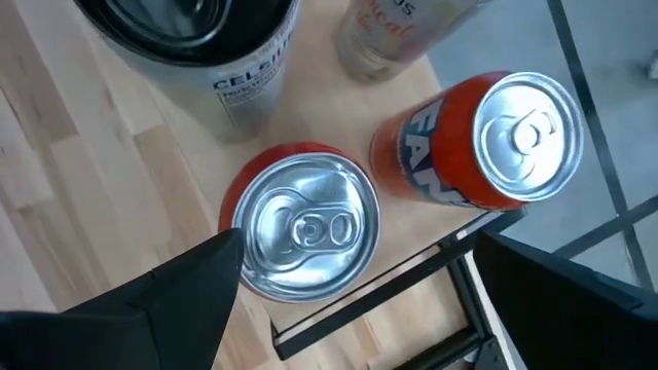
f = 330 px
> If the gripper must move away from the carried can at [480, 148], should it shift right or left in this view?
Left
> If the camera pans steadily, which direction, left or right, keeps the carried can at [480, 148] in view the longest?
Right
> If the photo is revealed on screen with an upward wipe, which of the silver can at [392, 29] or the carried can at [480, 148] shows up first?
The carried can
